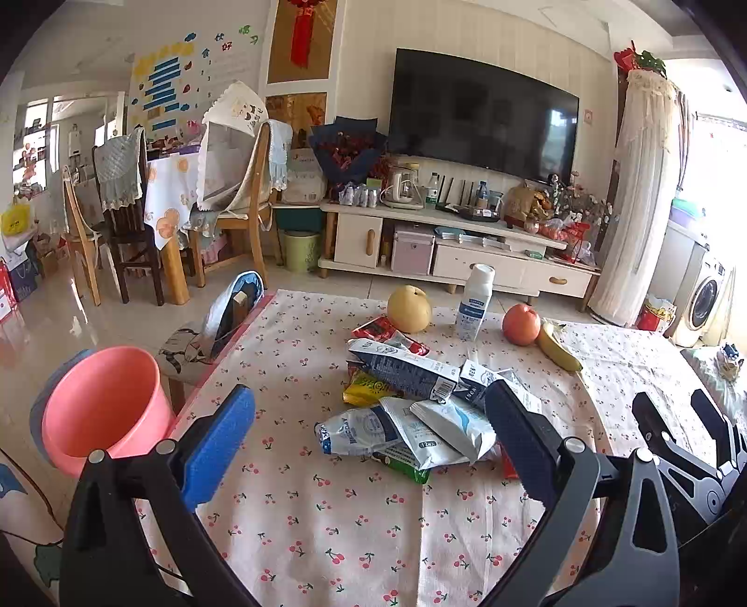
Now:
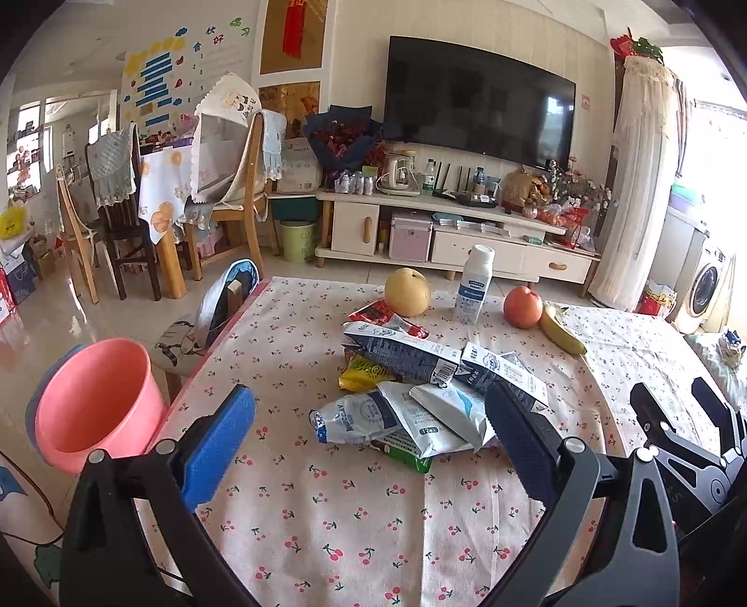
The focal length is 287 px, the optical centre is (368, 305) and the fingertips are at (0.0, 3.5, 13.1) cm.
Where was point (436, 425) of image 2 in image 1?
[434, 439]
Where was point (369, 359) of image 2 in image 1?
[372, 376]
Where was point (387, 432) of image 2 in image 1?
[388, 444]
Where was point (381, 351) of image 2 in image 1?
[384, 368]
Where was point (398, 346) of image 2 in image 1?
[400, 364]
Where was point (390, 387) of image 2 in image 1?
[392, 402]
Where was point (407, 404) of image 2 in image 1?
[408, 418]
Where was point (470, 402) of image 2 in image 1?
[467, 418]
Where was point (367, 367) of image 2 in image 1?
[370, 383]
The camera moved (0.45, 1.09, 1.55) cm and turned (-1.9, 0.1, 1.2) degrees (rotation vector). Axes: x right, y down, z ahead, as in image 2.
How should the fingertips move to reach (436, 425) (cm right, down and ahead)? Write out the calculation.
Same point in image 1: (434, 439)
Lens distortion: too large to triangulate
Estimated depth ≈ 24.6 cm
Right of the camera ≈ 6.3 cm
Down from the camera ≈ 11.3 cm
From the fingertips = (right, down, depth) - fingertips = (6.3, 11.3, 24.6) - (0.0, 3.5, 13.1) = (6.3, 7.8, 11.5) cm
Would closing now pinch that exact spot? no
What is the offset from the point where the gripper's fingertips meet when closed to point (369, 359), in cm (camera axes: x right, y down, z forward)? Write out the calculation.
Same point in image 1: (372, 376)
Lens distortion: small
Corrected for the turn = (372, 376) rotated by (1.9, -0.1, -1.2) degrees = (373, 366)
Parallax in y = 366 - 359 = 7 px, too small to triangulate
Estimated depth ≈ 32.0 cm
Right of the camera ≈ 0.0 cm
Down from the camera ≈ 6.2 cm
From the fingertips = (right, down, depth) - fingertips = (0.0, 6.2, 32.0) - (0.0, 3.5, 13.1) = (0.0, 2.7, 18.9) cm
Would closing now pinch that exact spot? no
